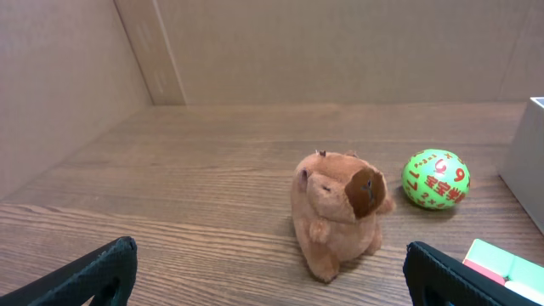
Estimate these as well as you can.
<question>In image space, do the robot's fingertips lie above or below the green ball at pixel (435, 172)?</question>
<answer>below</answer>
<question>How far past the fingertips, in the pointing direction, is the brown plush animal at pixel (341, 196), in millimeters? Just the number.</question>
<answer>104</answer>
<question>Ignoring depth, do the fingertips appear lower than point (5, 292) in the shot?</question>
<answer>no</answer>
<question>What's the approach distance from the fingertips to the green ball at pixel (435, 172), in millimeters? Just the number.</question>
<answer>171</answer>
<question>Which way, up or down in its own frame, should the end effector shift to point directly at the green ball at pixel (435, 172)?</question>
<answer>down</answer>
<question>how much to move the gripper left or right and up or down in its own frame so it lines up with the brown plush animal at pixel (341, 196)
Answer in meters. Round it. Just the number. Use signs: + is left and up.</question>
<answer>[-0.05, -0.05]</answer>
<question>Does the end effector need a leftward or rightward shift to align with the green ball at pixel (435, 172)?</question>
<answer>right</answer>
